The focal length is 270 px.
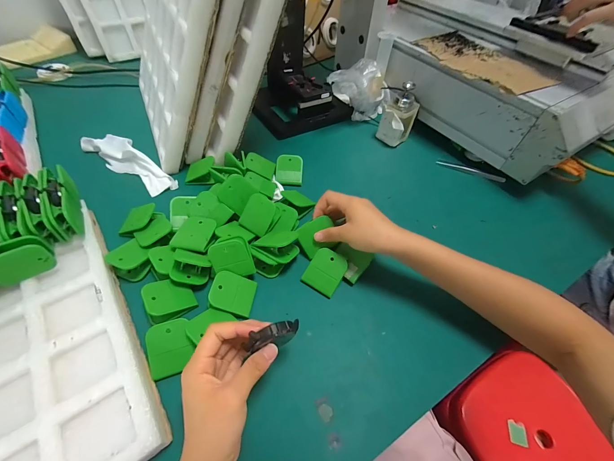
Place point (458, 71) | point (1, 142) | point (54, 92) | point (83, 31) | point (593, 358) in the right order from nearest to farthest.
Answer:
1. point (593, 358)
2. point (1, 142)
3. point (458, 71)
4. point (54, 92)
5. point (83, 31)

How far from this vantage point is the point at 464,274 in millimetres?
309

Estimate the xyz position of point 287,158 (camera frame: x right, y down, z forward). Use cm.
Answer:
(-3.7, -13.0, 49.2)

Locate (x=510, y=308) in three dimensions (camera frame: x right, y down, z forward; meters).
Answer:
(0.220, 0.085, 0.294)

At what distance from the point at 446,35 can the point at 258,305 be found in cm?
65.8

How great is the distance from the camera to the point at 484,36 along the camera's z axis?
1.848 feet

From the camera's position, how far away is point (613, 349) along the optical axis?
0.259 metres

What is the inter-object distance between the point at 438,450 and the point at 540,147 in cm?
47.4

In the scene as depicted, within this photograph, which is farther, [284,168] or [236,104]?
[284,168]

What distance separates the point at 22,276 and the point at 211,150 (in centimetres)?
31.5

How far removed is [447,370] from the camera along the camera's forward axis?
323mm

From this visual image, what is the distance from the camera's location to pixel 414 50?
21.13 inches

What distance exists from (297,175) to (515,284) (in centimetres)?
34.4

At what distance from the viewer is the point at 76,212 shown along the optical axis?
349 millimetres

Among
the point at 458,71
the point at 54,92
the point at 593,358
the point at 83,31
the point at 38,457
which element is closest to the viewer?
the point at 38,457

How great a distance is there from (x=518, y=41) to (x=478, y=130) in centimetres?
19.3

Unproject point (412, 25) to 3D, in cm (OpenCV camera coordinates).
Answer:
(26.6, -51.6, 68.7)

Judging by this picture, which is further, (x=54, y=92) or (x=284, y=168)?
(x=54, y=92)

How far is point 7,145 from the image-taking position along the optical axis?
1.310ft

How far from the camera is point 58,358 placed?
0.278 metres

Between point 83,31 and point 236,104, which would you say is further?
point 83,31

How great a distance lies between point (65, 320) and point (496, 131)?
67.9 cm

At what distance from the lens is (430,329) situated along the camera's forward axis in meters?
0.345
